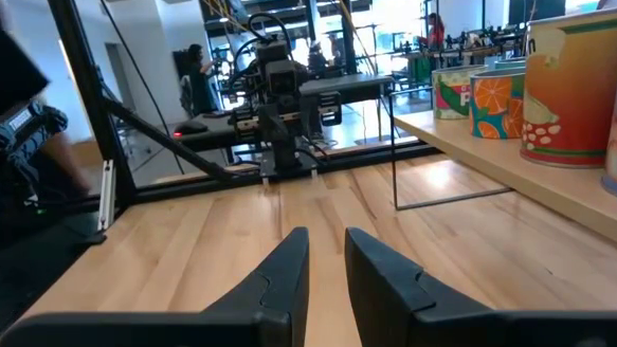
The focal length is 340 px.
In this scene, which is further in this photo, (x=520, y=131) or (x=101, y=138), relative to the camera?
(x=101, y=138)

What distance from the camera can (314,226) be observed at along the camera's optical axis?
21.12 inches

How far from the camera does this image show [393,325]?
0.065 meters

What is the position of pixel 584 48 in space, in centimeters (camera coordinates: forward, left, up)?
(21.7, -17.0, 7.7)

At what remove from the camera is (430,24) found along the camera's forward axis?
451.3cm

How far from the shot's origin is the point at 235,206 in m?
0.661

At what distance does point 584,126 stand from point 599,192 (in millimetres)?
48

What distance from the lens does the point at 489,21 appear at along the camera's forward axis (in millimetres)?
4229

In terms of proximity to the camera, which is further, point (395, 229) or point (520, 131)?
point (395, 229)

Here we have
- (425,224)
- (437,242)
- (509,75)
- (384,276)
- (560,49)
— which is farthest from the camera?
(425,224)

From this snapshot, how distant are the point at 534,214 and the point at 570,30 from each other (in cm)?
33.7

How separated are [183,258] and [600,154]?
48.1cm

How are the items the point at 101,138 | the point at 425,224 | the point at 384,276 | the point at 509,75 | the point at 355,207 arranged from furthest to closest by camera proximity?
1. the point at 101,138
2. the point at 355,207
3. the point at 425,224
4. the point at 509,75
5. the point at 384,276

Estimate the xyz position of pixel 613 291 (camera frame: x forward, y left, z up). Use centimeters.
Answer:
(33.1, -29.0, -11.2)

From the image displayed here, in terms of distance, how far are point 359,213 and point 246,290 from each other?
504mm

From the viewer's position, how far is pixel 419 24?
14.906ft

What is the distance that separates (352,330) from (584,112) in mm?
253

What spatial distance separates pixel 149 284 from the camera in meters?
0.444

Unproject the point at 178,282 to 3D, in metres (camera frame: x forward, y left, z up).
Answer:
(0.438, 0.169, -0.142)

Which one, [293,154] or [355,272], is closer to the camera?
[355,272]

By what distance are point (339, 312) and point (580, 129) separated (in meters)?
0.256

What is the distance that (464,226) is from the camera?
47.5 cm

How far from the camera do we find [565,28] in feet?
0.726
